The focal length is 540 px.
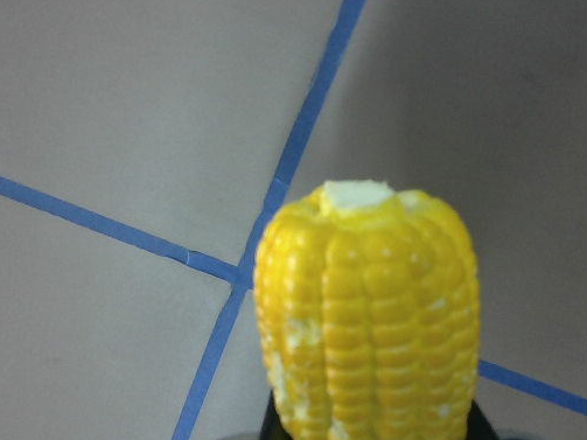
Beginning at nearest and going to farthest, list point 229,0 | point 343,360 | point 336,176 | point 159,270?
1. point 343,360
2. point 229,0
3. point 336,176
4. point 159,270

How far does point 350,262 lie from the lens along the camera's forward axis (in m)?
0.102

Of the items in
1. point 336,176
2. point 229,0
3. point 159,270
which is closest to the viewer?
point 229,0

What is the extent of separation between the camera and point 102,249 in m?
0.305

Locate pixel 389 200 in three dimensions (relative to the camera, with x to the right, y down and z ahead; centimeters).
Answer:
(2.0, -0.4, 11.1)

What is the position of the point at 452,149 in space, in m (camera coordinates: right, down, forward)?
(0.082, -0.036, 0.275)

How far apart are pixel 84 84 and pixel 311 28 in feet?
0.388

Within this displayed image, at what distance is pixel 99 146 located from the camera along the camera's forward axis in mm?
289

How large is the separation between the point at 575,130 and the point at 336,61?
0.126m

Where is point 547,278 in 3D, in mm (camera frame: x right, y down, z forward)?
(139, 32, 290)

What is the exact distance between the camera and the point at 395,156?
0.913 feet

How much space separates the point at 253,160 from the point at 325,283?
7.45 inches

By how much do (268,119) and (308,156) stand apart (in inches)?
1.10

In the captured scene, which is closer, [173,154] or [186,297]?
[173,154]

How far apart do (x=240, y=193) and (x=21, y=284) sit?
0.449 ft

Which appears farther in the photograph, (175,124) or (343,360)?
(175,124)

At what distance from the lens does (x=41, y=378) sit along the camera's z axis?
331 mm

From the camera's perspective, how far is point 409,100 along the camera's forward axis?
0.270m

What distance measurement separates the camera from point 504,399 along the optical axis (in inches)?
12.32

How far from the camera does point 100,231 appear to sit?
302 millimetres

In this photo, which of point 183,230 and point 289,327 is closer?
point 289,327

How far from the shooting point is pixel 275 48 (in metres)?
0.268

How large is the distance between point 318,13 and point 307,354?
0.200 metres
